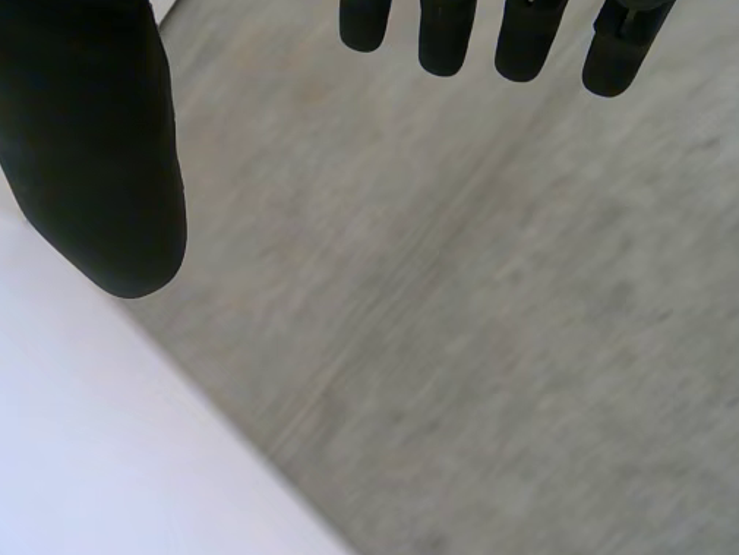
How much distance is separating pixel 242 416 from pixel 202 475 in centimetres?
15.1

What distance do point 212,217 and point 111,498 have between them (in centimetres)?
43.4

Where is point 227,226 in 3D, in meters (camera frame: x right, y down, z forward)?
(-0.195, -0.070, 0.782)

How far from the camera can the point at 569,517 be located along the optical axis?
0.576m

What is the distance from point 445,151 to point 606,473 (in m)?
0.389

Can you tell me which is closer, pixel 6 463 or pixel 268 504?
pixel 6 463

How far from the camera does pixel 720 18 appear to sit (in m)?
0.616

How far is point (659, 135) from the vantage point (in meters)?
0.615

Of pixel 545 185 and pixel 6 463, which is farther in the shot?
pixel 545 185

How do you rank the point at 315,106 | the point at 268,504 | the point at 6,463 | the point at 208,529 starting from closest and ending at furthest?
1. the point at 6,463
2. the point at 208,529
3. the point at 268,504
4. the point at 315,106

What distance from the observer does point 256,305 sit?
0.743 meters

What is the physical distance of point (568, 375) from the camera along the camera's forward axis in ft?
1.972

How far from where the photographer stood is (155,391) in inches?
26.06

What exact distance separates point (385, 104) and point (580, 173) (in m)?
0.254

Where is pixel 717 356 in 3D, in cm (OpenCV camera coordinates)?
(32.9, 7.5, 56.0)

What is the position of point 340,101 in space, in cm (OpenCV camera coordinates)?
(-3.9, -23.2, 75.8)

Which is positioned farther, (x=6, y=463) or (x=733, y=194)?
(x=733, y=194)

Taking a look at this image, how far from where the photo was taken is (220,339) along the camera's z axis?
2.469 feet

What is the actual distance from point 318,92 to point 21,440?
0.544 meters

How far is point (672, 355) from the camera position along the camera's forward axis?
1.878 feet

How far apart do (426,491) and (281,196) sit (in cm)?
40.4

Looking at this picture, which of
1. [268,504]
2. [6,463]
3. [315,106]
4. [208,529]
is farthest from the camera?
[315,106]

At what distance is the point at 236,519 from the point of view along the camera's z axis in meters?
0.540
